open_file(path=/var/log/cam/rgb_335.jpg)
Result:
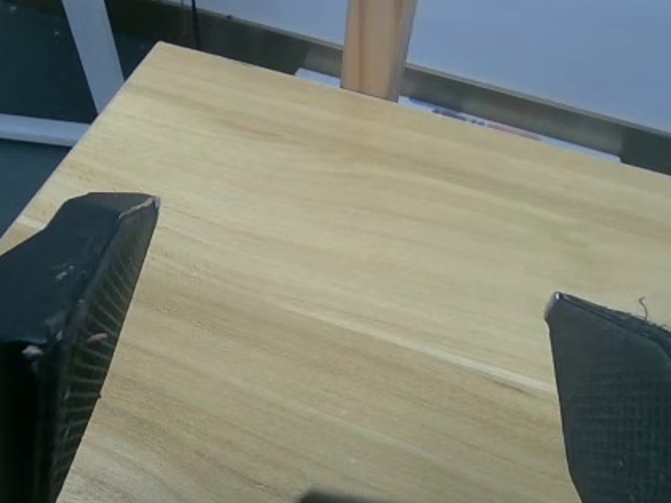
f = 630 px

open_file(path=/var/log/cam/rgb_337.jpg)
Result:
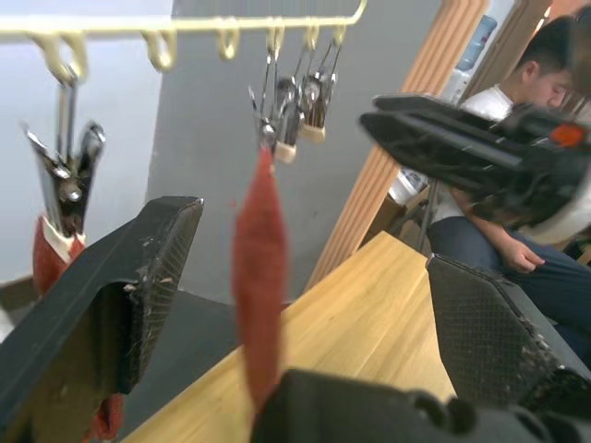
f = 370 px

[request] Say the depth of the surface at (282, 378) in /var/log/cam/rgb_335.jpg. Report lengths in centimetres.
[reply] Estimated at 21.6 centimeters.
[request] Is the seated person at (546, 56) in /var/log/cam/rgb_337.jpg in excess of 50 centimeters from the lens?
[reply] Yes.
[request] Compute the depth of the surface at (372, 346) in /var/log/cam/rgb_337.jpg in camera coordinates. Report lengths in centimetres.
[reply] Around 41.6 centimeters.
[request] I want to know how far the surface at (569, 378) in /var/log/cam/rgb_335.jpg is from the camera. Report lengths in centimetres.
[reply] I'd say 9.8 centimeters.
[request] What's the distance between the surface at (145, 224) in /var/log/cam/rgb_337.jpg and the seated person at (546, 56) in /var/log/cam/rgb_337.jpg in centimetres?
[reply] Close to 115.0 centimeters.
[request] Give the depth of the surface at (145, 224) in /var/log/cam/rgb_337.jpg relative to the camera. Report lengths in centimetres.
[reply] I'd say 7.4 centimeters.
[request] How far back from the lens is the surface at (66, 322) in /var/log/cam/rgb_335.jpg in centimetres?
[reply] I'd say 6.2 centimeters.
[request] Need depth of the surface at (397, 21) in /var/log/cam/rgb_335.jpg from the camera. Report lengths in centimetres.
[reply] The surface at (397, 21) in /var/log/cam/rgb_335.jpg sits about 26.8 centimeters away.
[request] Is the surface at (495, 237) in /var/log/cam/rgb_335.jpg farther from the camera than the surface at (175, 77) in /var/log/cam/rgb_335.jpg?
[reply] No.
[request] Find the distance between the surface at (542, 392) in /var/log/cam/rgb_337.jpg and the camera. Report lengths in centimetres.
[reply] About 6.2 centimeters from the camera.
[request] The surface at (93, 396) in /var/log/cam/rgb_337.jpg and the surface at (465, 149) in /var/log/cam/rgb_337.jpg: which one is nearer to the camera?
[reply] The surface at (93, 396) in /var/log/cam/rgb_337.jpg is the nearer one.
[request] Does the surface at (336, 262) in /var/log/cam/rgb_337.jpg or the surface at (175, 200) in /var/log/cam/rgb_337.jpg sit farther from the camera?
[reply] The more distant is the surface at (336, 262) in /var/log/cam/rgb_337.jpg.
